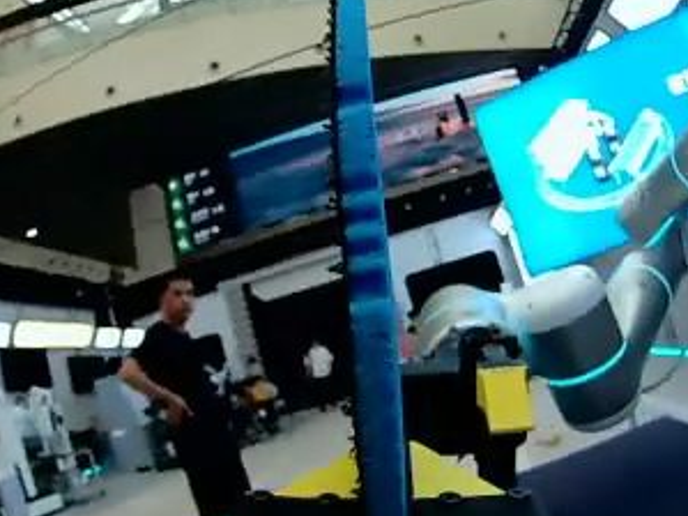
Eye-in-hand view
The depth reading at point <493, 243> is 6.84 metres.
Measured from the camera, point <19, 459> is 4.50 metres away.
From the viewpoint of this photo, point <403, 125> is 6.70 metres away.
